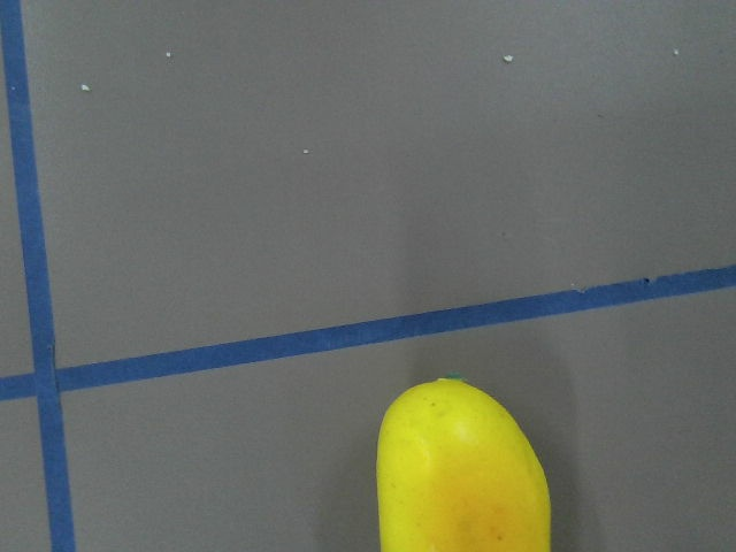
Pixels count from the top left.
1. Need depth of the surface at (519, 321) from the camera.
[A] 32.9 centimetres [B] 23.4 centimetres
B
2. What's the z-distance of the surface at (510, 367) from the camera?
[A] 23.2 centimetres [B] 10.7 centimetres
A
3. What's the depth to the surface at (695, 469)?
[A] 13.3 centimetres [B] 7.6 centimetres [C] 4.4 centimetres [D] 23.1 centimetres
D
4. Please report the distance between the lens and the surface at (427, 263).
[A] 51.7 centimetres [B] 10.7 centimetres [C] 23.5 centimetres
C
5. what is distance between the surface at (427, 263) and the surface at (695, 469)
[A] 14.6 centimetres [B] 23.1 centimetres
A
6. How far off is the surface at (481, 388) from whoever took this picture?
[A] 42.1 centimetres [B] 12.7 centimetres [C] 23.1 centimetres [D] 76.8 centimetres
C
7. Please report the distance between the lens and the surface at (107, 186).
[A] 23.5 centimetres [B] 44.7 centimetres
A
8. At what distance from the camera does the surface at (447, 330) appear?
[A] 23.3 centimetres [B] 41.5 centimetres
A
